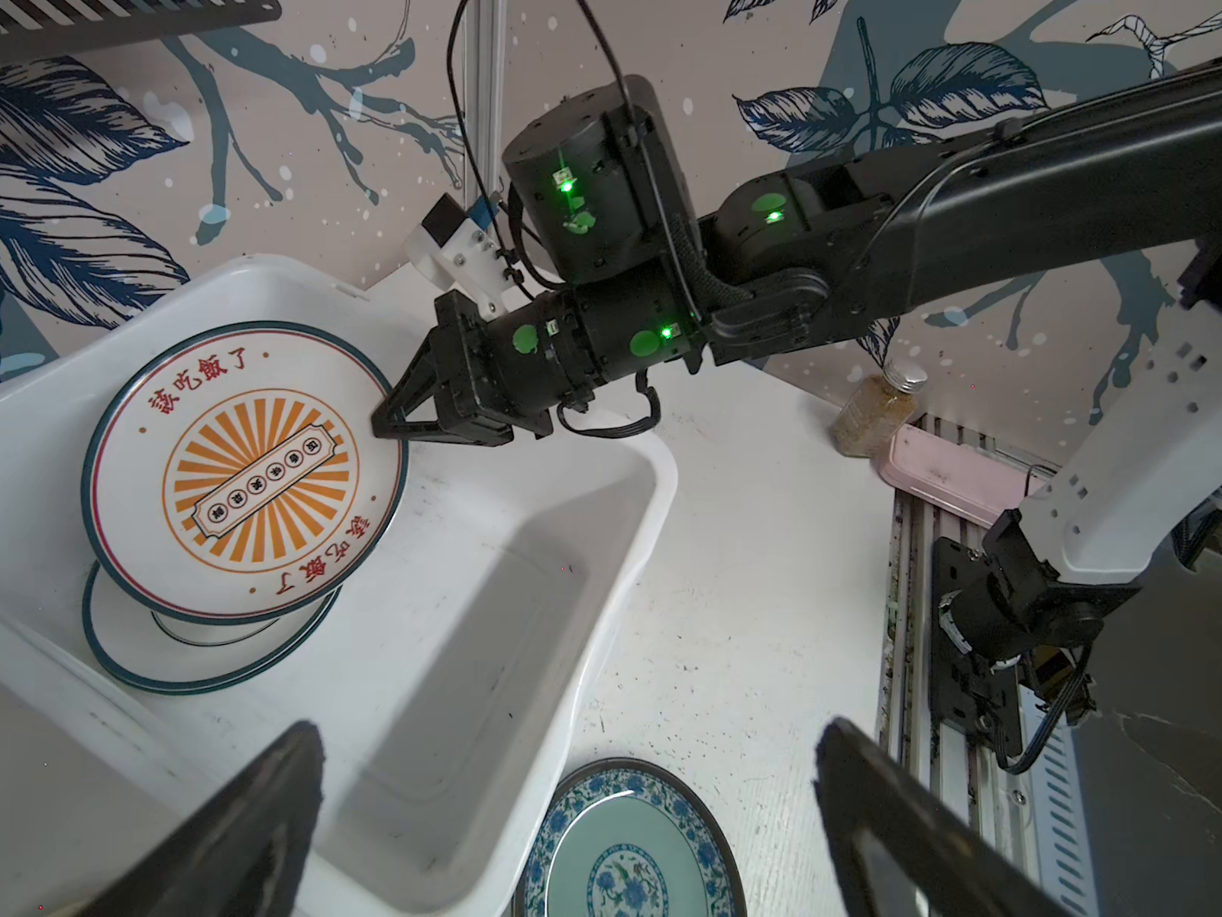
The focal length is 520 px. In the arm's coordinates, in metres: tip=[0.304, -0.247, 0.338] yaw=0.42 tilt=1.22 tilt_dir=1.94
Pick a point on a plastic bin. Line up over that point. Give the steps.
Plastic bin: at (660, 484)
Where the gripper would land: (513, 872)
Offset right in the picture ≈ 0.093 m
Offset up in the picture ≈ 0.207 m
Picture right, in the arm's axes = (cos(yaw), sin(yaw)) = (cos(0.42), sin(0.42)) = (0.913, 0.408)
Picture up, in the arm's axes = (-sin(yaw), cos(yaw)) = (-0.408, 0.913)
Move = offset right × picture right + offset up × picture up = 0.093 × (0.913, 0.408) + 0.207 × (-0.408, 0.913) = (0.000, 0.227) m
Goal = tip + move = (0.304, -0.247) + (0.000, 0.227) = (0.304, -0.020) m
Distance to move = √(0.000² + 0.227²) = 0.227 m
Lined up already (within 0.02 m)? 0.227 ≥ 0.02, so no
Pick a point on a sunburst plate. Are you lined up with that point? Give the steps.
Sunburst plate: at (251, 476)
Where the gripper would land: (513, 872)
Offset right in the picture ≈ -0.169 m
Offset up in the picture ≈ 0.176 m
Picture right, in the arm's axes = (cos(yaw), sin(yaw)) = (cos(0.42), sin(0.42)) = (0.913, 0.408)
Picture up, in the arm's axes = (-sin(yaw), cos(yaw)) = (-0.408, 0.913)
Move = offset right × picture right + offset up × picture up = -0.169 × (0.913, 0.408) + 0.176 × (-0.408, 0.913) = (-0.226, 0.092) m
Goal = tip + move = (0.304, -0.247) + (-0.226, 0.092) = (0.078, -0.155) m
Distance to move = √((-0.226)² + 0.092²) = 0.244 m
Lined up (within 0.02 m)? 0.244 ≥ 0.02, so no
